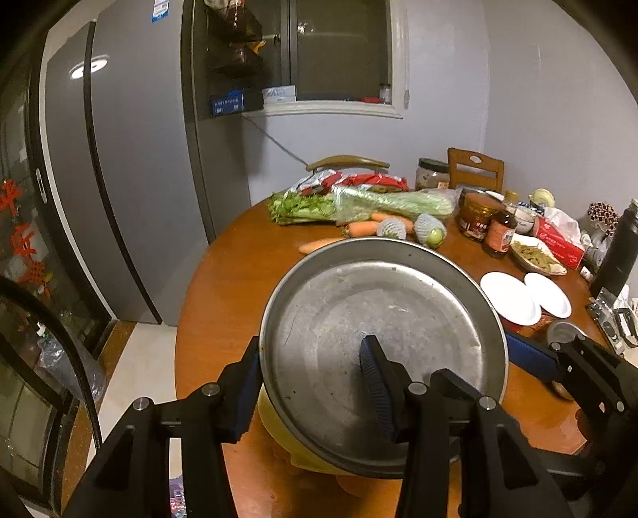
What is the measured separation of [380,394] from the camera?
86mm

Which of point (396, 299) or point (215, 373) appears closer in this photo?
point (396, 299)

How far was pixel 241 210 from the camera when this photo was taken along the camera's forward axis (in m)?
1.281

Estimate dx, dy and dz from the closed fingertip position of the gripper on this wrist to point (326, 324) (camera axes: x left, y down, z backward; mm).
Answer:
(-6, -8, -8)

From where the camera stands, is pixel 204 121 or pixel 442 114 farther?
pixel 442 114

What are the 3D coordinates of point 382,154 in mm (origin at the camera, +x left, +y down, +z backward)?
(-393, -749, -1298)

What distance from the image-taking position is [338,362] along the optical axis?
0.127 metres

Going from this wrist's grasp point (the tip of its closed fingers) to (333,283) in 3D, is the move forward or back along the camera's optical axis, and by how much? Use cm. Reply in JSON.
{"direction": "forward", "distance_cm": 2.1}

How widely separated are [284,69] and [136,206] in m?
1.081

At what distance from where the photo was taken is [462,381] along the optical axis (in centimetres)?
8.9

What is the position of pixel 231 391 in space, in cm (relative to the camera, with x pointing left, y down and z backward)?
(3.0, 4.0, -7.7)

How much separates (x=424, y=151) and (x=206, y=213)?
1288 millimetres

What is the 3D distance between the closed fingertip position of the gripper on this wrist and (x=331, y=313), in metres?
0.021

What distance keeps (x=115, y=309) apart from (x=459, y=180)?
2.189 m

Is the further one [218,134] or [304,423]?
[218,134]

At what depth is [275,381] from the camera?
0.361 ft

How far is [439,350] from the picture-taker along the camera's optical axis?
13.1 cm

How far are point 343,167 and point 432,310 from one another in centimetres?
135.6

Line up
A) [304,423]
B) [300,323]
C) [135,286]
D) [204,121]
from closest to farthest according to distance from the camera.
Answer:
[304,423] < [300,323] < [204,121] < [135,286]

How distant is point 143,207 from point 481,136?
6.312 feet

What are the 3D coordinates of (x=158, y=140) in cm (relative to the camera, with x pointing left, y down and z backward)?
(53.4, -46.9, -60.2)

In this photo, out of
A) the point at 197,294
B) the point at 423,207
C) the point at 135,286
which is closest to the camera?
the point at 197,294

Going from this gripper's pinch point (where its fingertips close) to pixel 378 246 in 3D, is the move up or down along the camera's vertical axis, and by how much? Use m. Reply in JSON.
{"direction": "up", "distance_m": 0.056}

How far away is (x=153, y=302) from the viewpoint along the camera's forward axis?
3.593ft

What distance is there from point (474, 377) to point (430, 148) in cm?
155.1

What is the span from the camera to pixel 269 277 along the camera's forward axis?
0.382 metres

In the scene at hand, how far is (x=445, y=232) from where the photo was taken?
0.430 meters
